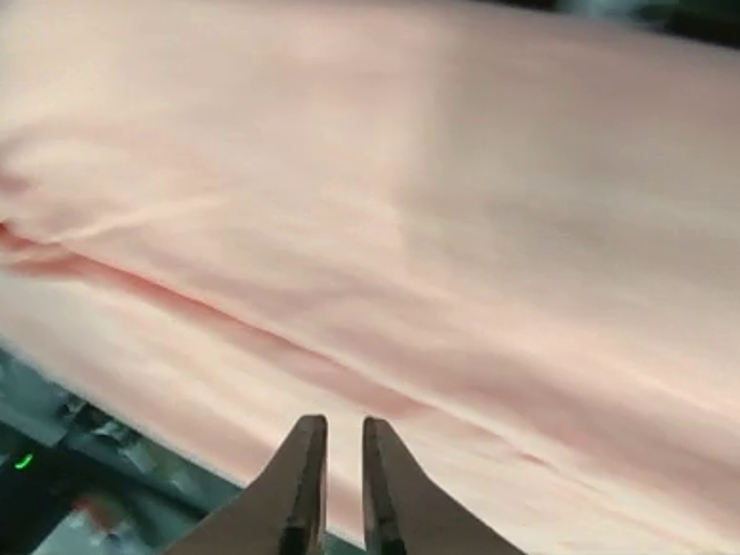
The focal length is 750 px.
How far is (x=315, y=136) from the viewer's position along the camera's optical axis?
16.8 centimetres

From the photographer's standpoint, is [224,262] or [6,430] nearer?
[224,262]

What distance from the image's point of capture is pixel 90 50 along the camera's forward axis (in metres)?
0.18

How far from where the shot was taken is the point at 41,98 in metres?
0.21

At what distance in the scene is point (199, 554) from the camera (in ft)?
0.26

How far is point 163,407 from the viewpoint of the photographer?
1.065 feet

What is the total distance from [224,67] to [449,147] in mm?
53

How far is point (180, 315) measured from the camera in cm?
25.2

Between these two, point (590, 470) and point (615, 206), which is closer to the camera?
point (615, 206)

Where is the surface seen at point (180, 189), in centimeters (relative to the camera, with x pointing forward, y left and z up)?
(20.3, 5.2, 2.4)

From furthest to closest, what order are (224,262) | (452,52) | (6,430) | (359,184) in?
(6,430) > (224,262) > (359,184) > (452,52)

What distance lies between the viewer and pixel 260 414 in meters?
0.28

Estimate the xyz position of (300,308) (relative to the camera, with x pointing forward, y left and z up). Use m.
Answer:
(0.211, 0.020, -0.009)

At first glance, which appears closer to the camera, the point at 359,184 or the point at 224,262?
the point at 359,184

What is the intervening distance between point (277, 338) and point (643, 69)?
0.458ft

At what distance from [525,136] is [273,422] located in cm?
17.1

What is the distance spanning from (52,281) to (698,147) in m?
0.24

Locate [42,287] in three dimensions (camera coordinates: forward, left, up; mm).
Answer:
(307, 136, -4)

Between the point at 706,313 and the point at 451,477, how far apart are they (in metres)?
0.11

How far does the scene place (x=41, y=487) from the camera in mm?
518

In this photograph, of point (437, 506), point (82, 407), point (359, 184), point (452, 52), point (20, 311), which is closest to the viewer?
point (437, 506)

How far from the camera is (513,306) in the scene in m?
0.17

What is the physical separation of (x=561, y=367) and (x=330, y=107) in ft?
0.26
